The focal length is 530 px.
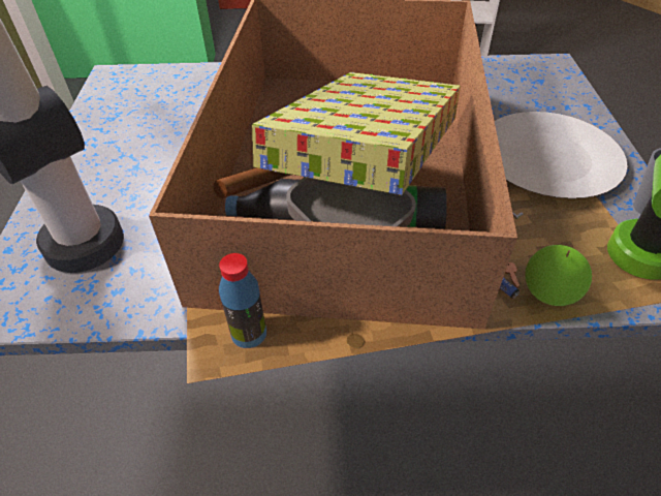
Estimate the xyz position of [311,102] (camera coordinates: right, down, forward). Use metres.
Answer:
(-0.026, -0.195, 0.707)

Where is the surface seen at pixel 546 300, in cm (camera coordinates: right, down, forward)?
(27.7, 6.7, 67.5)

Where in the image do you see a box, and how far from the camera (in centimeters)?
[358, 131], 60.4 centimeters

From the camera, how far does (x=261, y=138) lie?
0.62 metres

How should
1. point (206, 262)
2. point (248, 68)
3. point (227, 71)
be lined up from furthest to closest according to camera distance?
point (248, 68)
point (227, 71)
point (206, 262)

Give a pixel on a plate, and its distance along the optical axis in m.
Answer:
(559, 155), 0.914 m

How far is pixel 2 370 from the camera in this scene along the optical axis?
1573 mm

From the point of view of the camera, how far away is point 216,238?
599 millimetres

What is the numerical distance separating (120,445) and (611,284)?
1269 millimetres

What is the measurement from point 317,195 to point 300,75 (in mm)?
480

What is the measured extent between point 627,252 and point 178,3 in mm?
2372

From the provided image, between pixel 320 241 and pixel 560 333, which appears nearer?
pixel 320 241

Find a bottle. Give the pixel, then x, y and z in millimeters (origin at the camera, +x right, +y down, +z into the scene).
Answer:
(242,302), at (-100, 61, 594)

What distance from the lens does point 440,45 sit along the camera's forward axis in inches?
40.14

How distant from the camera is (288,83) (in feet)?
3.58

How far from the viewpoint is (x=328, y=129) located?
607 mm

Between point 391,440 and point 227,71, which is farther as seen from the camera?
point 391,440

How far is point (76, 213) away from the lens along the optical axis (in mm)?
711

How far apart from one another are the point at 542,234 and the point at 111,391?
1.28m

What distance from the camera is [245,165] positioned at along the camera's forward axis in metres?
0.91
